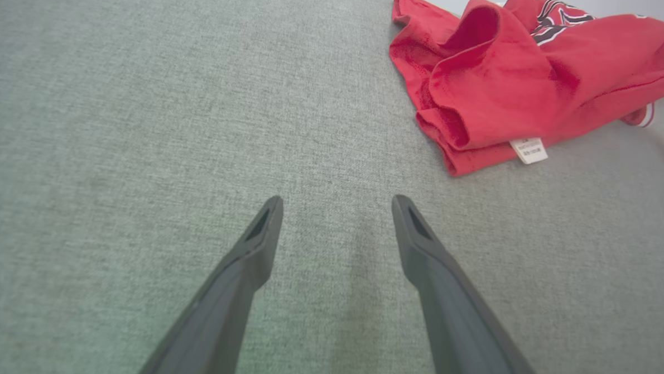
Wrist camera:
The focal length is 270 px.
1. Need depth of pixel (302,328) from the camera. I need it in cm. Digits only.
10.4
2. Where along the depth axis is pixel (87,100), counting from the camera, in cm? Digits only.
12.4
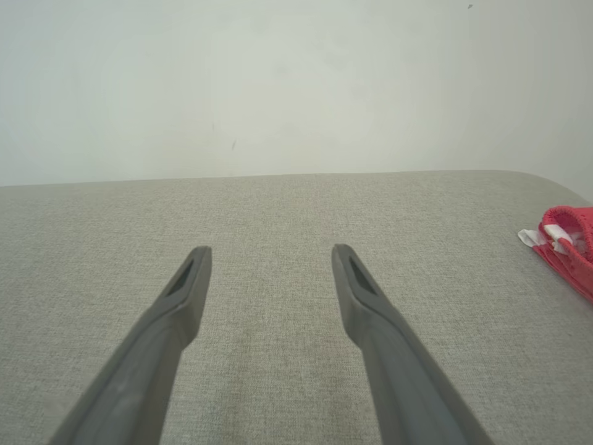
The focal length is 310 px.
3. Need depth of pixel (265,75) from the camera. I need it in cm. Digits only.
53.2
4. Where along the depth axis is pixel (325,78), counting from the camera, in cm? Digits only.
53.2
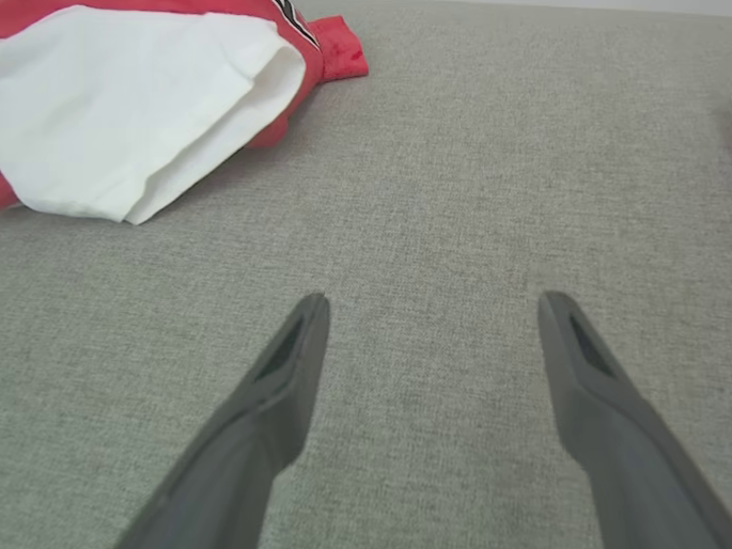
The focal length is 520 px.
5. Need depth of pixel (603,65) from the camera. I need it in cm. Digits only.
28.4
6. Where along the depth axis is pixel (109,154), counting from the camera, in cm? Digits only.
22.9
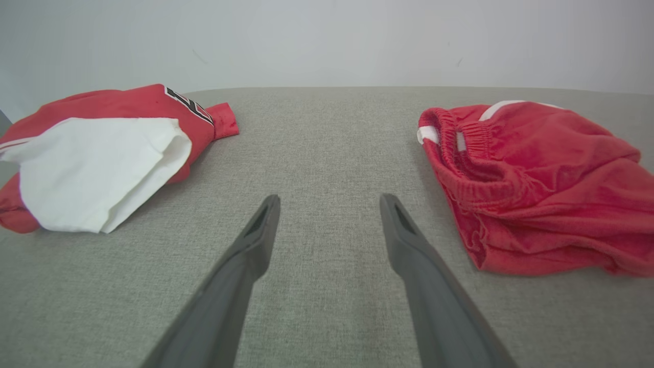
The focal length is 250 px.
7. Need depth of pixel (258,166) from the camera. I need it in cm. Digits only.
23.1
8. Where along the depth axis is pixel (423,33), counting from the camera, in cm? Digits only.
51.0
